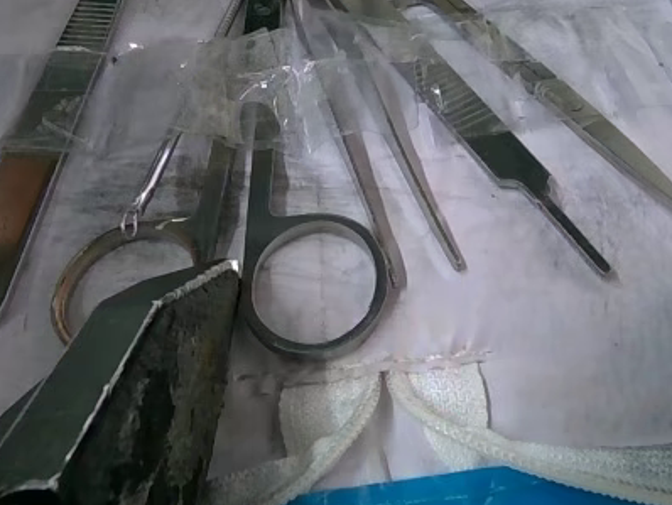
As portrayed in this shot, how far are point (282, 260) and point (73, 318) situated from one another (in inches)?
1.32

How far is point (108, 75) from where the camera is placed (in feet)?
0.478

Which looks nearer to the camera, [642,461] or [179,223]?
[642,461]

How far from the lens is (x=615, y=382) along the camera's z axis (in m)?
0.094

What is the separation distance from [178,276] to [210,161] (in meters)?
0.043

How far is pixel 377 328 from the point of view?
0.104 meters

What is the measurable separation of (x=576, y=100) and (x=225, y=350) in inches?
3.39

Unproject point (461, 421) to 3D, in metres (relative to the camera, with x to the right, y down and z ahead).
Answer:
(0.018, 0.024, 0.094)

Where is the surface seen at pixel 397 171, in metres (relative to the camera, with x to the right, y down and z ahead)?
(0.011, -0.015, 0.123)

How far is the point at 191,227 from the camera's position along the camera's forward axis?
0.117 metres

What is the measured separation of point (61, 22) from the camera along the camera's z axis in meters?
0.162

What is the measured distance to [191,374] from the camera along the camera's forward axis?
80 millimetres

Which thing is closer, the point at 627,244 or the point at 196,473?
the point at 196,473

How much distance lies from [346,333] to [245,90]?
6.1cm

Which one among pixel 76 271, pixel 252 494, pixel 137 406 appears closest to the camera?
pixel 137 406

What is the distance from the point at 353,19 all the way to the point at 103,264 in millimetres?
78

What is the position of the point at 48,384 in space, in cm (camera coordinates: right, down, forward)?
(-2.7, 1.3, 6.6)

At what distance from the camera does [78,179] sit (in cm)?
12.6

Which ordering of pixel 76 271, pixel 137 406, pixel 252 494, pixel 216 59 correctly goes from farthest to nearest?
pixel 216 59 → pixel 76 271 → pixel 252 494 → pixel 137 406

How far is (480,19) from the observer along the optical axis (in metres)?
0.153

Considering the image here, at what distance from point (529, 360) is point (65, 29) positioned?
13.0 cm

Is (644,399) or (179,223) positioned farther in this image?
(179,223)

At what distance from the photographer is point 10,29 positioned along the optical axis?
16.1cm
